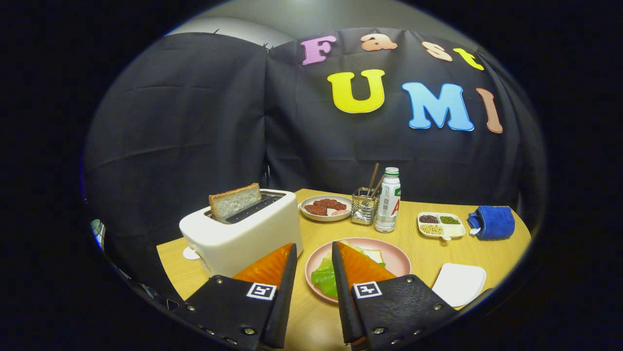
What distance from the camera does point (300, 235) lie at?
0.327m

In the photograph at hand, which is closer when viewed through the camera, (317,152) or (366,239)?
(366,239)

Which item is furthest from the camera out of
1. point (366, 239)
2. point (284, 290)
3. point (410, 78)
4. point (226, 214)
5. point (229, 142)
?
point (229, 142)

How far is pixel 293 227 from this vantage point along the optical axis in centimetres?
29.7

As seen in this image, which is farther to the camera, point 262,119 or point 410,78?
point 262,119

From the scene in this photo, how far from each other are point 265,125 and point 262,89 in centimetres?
31.6

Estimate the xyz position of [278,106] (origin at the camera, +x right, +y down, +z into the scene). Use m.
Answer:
(-0.253, -0.572, 0.921)

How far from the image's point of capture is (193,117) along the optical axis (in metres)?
0.574

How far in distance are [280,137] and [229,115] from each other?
36.6 centimetres

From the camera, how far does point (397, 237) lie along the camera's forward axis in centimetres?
37.9

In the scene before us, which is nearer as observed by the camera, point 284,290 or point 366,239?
point 284,290

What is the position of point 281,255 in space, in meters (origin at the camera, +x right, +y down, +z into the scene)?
(-0.029, 0.069, 0.116)

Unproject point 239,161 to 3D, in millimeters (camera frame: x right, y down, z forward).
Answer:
(-463, -142, 871)

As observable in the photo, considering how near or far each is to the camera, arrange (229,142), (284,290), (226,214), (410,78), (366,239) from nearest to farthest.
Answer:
(284,290), (226,214), (366,239), (410,78), (229,142)

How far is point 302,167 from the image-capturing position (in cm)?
95.0

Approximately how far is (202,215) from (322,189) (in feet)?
2.449

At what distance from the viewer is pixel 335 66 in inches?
27.91

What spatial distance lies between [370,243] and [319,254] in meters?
0.125

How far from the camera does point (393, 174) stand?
37.7 centimetres

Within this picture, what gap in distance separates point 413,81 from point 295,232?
930 millimetres

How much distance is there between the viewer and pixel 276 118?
3.107 feet

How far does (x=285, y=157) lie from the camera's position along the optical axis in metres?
0.985

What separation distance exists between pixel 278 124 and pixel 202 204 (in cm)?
71.7
